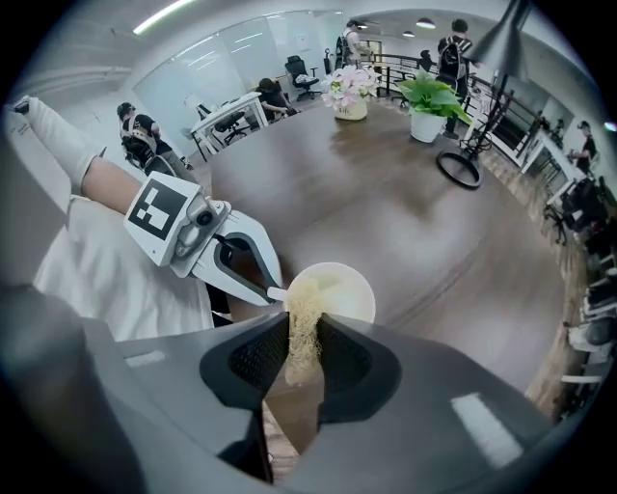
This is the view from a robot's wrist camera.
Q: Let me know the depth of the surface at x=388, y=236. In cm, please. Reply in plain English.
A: From the viewpoint of this photo, the surface at x=388, y=236 is 23.4 centimeters away.
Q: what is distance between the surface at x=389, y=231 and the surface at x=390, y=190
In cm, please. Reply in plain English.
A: Measured point to point, the surface at x=389, y=231 and the surface at x=390, y=190 are 10.1 centimeters apart.
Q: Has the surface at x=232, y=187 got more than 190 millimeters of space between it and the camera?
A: yes
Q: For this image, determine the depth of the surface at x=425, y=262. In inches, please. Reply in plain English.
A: Measured from the camera, the surface at x=425, y=262 is 7.9 inches away.
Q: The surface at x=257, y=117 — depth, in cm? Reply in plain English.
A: The distance from the camera to the surface at x=257, y=117 is 172.5 centimeters.
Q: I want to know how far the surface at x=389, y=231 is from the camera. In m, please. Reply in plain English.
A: The surface at x=389, y=231 appears at a camera distance of 0.237 meters.
